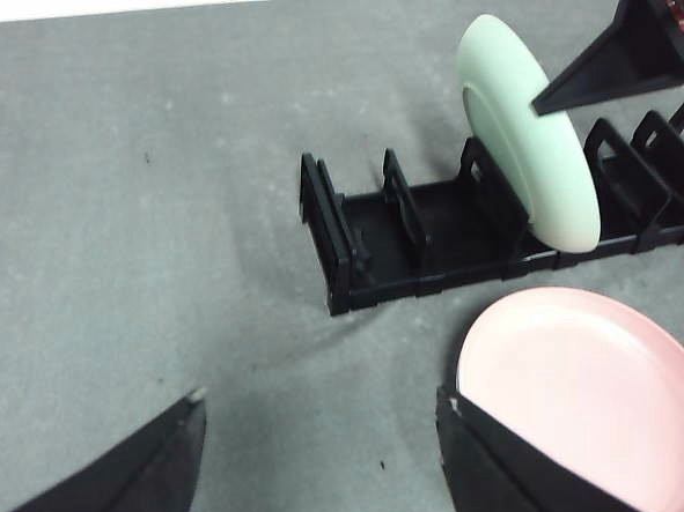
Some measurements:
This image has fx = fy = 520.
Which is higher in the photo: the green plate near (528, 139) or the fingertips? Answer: the green plate near (528, 139)
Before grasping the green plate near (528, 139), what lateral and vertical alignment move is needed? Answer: 5.3 inches right / 1.4 inches up
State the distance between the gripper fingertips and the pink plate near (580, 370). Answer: 14.8 inches
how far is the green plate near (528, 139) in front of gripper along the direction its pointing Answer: 9.9 inches
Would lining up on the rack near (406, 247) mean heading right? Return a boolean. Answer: true
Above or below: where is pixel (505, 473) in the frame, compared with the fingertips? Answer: below
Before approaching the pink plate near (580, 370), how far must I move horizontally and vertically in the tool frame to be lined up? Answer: 8.3 inches right / 5.9 inches down
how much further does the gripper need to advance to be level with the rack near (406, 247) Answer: 14.0 inches
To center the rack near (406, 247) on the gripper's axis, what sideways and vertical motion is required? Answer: 3.0 inches right / 2.8 inches down
